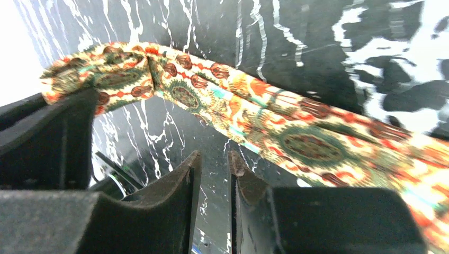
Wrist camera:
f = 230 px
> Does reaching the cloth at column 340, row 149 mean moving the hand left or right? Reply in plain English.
To reach the cloth at column 340, row 149, the hand has to go right.
